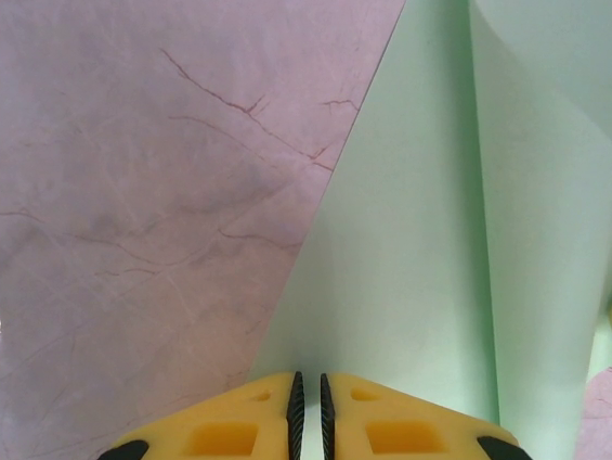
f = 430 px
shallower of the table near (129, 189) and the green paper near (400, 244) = The table
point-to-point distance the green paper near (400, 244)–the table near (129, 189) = 5.4cm
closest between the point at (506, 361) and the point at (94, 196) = The point at (94, 196)
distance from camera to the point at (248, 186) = 7.7cm
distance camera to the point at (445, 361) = 10.5cm
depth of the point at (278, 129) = 7.6cm
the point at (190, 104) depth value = 7.0cm
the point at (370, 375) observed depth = 9.9cm
